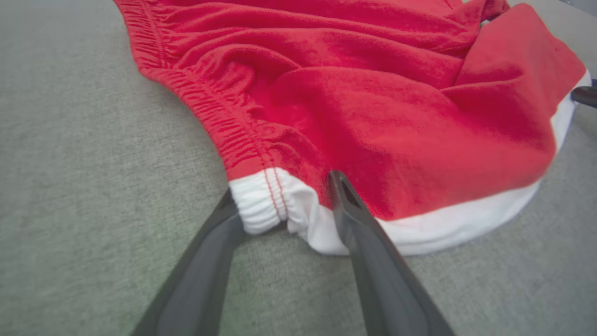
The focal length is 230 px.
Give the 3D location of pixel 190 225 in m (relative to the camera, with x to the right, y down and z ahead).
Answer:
(-0.045, 0.026, 0.094)

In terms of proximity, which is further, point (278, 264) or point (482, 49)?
point (482, 49)

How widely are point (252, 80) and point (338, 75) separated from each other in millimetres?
52

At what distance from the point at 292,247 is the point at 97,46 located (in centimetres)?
17.6

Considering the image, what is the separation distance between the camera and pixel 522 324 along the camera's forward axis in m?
0.100

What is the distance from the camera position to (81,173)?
0.313 ft

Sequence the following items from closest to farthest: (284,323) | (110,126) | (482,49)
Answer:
1. (284,323)
2. (110,126)
3. (482,49)

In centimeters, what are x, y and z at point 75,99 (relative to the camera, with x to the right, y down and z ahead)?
(-11.8, -3.4, 11.5)

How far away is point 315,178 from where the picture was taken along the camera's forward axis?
112 millimetres

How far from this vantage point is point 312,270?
94 millimetres

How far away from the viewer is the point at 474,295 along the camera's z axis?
102mm

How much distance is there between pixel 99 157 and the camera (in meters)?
0.100

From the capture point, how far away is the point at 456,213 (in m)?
0.112

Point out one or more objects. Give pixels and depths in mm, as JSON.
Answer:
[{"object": "garment", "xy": [373, 117], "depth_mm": 122}]

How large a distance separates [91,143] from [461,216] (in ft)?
0.593

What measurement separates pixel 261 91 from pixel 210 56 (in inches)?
1.43

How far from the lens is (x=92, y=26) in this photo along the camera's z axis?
0.156m

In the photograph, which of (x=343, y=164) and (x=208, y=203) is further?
(x=343, y=164)
